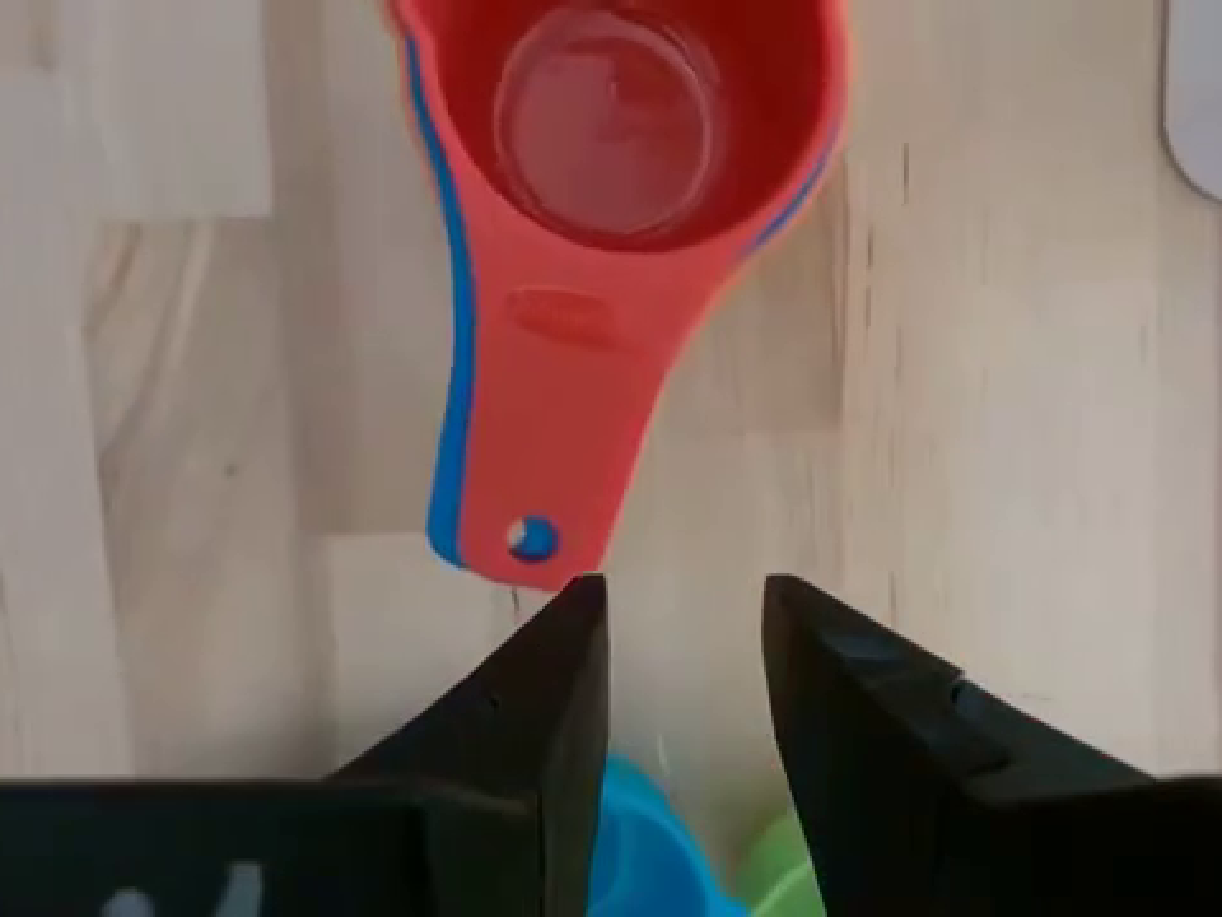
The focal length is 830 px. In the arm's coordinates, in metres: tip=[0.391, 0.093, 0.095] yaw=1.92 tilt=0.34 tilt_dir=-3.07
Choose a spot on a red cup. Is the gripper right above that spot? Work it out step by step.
Red cup: at (612, 103)
Spot straight below the gripper: (621, 525)
Offset right in the image: about -0.004 m
Offset up in the image: about 0.098 m
Image right, in the arm's axes = (cos(yaw), sin(yaw)) = (cos(1.92), sin(1.92)) = (-0.342, 0.940)
Image up, in the arm's axes = (-sin(yaw), cos(yaw)) = (-0.940, -0.342)
Move = offset right * image right + offset up * image up = -0.004 * (-0.342, 0.940) + 0.098 * (-0.940, -0.342) = (-0.091, -0.037) m
Goal = tip + move = (0.391, 0.093) + (-0.091, -0.037) = (0.300, 0.056) m
Distance to move = sqrt((-0.091)^2 + (-0.037)^2) = 0.098 m
Lined up (within 0.02 m)? 0.098 >= 0.02, so no
